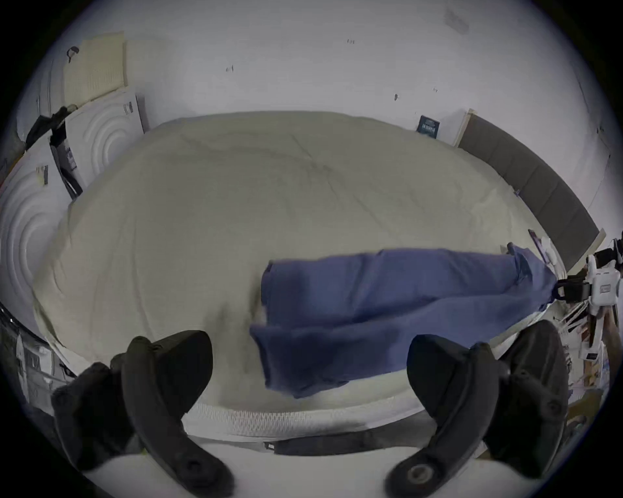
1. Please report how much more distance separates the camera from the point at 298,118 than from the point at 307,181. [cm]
34.7 centimeters
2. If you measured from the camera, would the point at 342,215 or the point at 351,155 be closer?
the point at 342,215
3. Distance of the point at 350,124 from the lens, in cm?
66.1 centimeters
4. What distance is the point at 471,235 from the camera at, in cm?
28.6 centimeters
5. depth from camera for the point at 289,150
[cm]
38.7 centimeters
